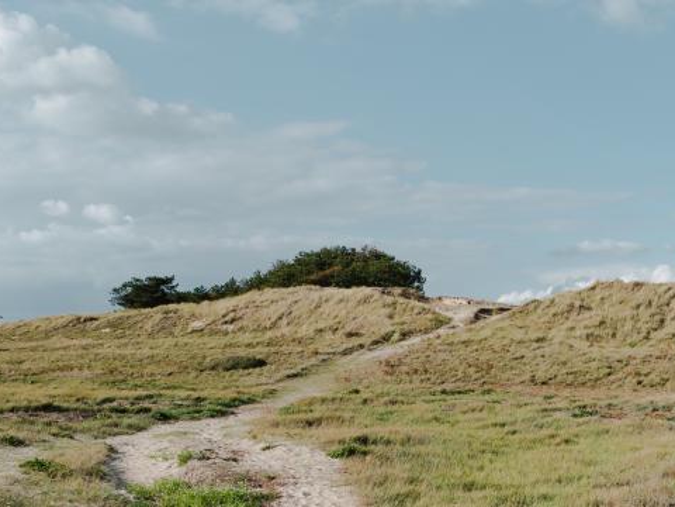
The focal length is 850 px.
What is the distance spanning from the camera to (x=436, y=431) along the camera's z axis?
26657mm

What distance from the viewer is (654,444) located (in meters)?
23.1

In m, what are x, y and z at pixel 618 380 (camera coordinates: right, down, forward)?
(13.30, 6.04, 40.48)

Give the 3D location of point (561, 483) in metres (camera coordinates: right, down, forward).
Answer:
(4.97, 5.10, 18.91)

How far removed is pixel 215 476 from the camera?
63.3ft

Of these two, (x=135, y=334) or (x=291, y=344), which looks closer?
(x=291, y=344)

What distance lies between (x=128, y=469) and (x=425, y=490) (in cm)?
747

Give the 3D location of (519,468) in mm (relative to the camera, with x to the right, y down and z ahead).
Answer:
(4456, 5251, 20873)

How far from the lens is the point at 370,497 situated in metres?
17.6

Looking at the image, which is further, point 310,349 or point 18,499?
point 310,349

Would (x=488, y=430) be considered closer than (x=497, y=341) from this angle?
Yes

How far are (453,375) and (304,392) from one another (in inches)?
332

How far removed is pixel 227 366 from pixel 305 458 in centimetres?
2801

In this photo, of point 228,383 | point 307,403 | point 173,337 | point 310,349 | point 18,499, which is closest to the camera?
point 18,499

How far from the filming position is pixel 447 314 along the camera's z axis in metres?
61.8

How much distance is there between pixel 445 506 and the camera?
16.8 m

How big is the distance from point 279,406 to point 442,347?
17.8 metres

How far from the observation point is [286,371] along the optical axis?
47442 mm

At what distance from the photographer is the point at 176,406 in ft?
112

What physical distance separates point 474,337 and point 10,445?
3484cm

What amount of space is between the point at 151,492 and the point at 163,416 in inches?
554

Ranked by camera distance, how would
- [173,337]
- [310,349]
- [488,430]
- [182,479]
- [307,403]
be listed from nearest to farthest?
[182,479]
[488,430]
[307,403]
[310,349]
[173,337]

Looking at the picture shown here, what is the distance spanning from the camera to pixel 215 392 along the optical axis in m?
39.3
